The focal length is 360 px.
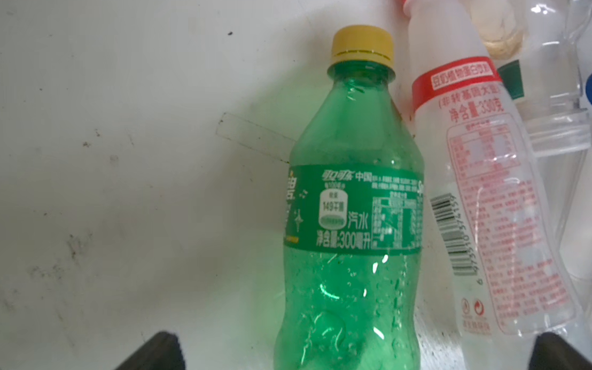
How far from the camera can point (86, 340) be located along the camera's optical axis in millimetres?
184

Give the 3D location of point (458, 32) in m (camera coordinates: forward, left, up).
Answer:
(0.162, -0.081, 0.071)

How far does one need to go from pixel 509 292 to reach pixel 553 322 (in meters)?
0.019

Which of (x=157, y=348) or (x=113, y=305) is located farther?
(x=113, y=305)

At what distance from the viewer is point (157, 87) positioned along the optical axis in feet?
0.615

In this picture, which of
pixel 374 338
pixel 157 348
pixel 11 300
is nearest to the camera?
pixel 157 348

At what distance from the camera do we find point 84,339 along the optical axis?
18.4cm

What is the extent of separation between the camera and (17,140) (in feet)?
0.606

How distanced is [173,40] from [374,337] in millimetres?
160

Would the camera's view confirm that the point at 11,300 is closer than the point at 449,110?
No

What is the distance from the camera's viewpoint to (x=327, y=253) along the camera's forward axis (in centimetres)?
13.7

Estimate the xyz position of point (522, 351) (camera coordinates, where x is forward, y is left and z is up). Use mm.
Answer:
(137, -91, -63)

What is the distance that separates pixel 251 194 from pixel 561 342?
0.141 metres

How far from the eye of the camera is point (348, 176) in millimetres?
135

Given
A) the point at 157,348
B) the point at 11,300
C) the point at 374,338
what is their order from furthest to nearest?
1. the point at 11,300
2. the point at 374,338
3. the point at 157,348

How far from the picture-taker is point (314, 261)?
0.458 feet

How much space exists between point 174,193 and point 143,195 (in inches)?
0.53

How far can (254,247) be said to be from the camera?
189 millimetres

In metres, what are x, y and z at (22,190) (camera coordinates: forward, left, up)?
(0.184, 0.119, -0.001)

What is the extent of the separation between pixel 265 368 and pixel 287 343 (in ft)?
0.160

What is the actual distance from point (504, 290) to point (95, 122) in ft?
0.647

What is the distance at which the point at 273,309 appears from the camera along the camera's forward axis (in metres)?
0.188

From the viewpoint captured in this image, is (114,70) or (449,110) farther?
(114,70)
